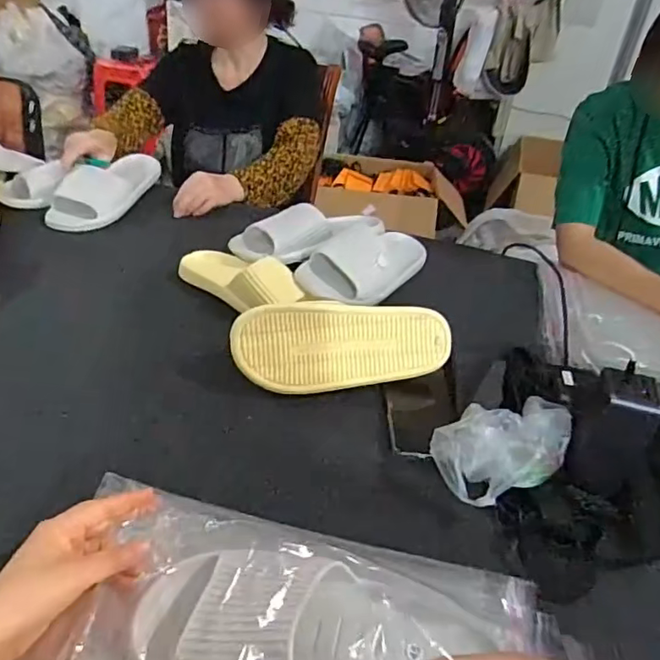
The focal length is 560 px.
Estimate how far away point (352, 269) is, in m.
0.786
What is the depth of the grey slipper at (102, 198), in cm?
98.2
